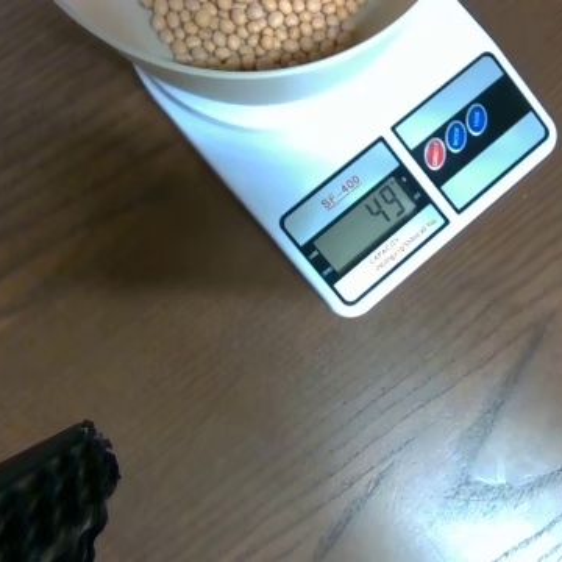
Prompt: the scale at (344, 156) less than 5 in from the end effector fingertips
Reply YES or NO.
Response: NO.

